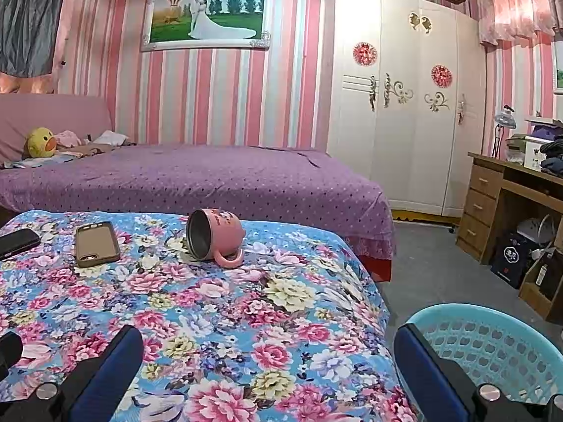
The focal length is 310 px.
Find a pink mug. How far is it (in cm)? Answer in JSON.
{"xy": [214, 232], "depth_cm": 43.6}
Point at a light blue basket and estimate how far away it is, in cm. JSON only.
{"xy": [494, 348], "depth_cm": 33.3}
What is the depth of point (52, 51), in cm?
155.7
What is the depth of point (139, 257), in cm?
45.4
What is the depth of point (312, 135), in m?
2.965
